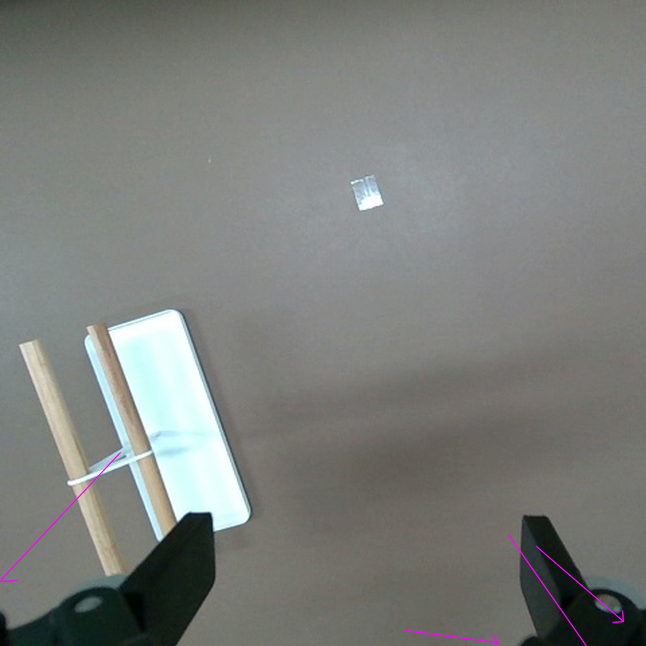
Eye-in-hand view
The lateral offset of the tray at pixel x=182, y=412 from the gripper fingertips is 0.218 meters left.
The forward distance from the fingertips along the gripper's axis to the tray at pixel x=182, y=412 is 0.369 meters.
